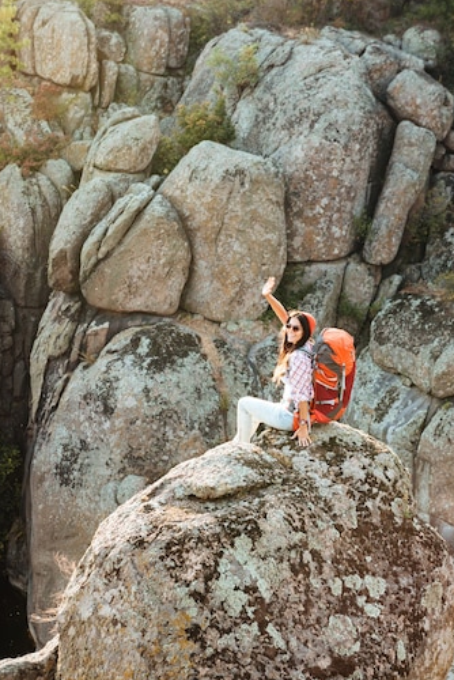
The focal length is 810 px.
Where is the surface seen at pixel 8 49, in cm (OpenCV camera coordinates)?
(-732, -975, 2702)

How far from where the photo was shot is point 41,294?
25.2 m

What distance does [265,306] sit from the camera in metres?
22.5

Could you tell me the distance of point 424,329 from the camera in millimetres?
20872

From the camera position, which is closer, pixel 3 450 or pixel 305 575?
pixel 305 575

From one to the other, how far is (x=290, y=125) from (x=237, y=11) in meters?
8.15

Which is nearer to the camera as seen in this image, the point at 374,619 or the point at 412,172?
the point at 374,619

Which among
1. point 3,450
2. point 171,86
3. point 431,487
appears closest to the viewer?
point 431,487

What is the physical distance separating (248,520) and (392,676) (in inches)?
71.2

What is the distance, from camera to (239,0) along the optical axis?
29.8 metres

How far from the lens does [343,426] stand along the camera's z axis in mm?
8830

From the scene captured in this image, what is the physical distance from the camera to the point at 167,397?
21.1 metres

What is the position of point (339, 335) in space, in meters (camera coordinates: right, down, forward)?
(1.29, -0.06, 9.26)

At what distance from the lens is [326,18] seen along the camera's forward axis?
27.1 meters

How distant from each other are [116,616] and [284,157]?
17766 mm

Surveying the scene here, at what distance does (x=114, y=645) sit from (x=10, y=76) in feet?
78.1

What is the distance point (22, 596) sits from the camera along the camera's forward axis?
75.0 feet

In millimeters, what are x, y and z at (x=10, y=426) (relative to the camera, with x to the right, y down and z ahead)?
(-6687, 2661, 24901)

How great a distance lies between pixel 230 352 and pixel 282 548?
1486cm

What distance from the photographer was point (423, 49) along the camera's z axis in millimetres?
25589

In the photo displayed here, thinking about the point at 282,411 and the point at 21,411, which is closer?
the point at 282,411

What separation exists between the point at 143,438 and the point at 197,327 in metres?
3.55

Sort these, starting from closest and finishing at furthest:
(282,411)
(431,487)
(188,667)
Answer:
(188,667) < (282,411) < (431,487)
